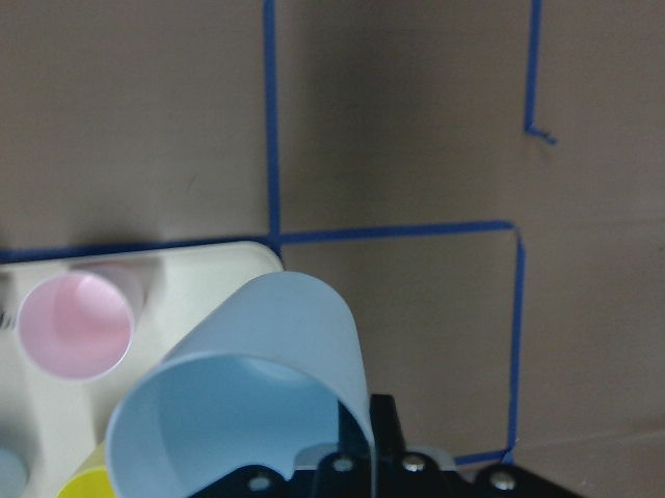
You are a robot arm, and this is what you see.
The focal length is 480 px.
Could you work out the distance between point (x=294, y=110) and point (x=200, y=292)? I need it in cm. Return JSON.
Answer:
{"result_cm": 17.8}
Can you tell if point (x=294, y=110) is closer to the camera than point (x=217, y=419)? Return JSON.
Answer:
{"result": false}
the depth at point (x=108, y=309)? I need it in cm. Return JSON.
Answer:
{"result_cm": 39.8}
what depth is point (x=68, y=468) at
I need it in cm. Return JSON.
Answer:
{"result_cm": 42.9}
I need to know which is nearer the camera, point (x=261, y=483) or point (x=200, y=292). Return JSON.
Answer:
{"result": "point (x=261, y=483)"}
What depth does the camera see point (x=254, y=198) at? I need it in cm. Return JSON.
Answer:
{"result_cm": 41.8}
